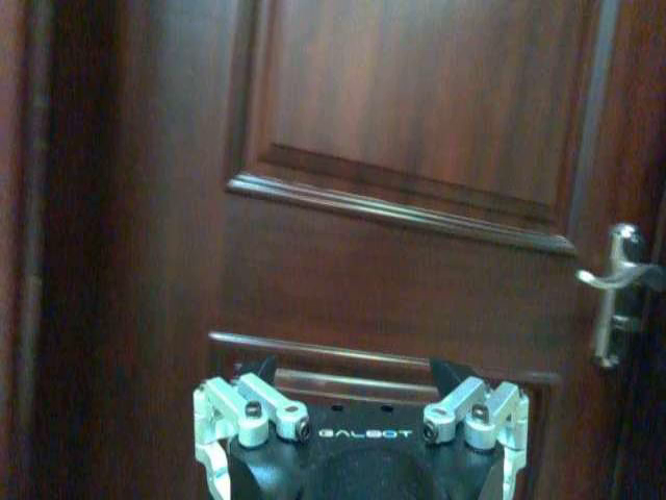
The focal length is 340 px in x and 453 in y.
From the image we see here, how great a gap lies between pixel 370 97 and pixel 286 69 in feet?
0.32

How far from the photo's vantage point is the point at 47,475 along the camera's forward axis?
0.30m

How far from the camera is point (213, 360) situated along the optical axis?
1.259ft

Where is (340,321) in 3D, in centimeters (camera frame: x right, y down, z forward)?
(0.4, 6.0, 40.8)

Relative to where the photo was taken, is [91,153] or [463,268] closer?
[91,153]

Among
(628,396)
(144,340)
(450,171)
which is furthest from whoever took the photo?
(628,396)

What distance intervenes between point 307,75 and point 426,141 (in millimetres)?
150

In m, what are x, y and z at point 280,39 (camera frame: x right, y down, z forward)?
(-0.062, -0.175, 0.366)

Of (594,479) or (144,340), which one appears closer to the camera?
(144,340)

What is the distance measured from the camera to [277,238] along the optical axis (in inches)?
15.09

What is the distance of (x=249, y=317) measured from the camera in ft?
1.27

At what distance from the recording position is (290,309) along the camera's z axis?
395 mm

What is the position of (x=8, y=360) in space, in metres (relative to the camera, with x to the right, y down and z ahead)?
(-0.250, 0.061, 0.257)

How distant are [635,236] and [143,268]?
0.61m

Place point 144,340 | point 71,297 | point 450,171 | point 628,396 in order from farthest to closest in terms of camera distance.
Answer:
point 628,396, point 450,171, point 144,340, point 71,297

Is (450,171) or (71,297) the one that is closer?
(71,297)

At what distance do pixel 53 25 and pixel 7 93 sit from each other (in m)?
0.05

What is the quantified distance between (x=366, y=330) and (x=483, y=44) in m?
0.29

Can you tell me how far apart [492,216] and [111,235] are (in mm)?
439

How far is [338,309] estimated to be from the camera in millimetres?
406

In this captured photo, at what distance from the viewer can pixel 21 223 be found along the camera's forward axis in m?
0.25

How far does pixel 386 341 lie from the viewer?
16.64 inches

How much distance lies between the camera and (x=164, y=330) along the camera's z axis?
372 mm
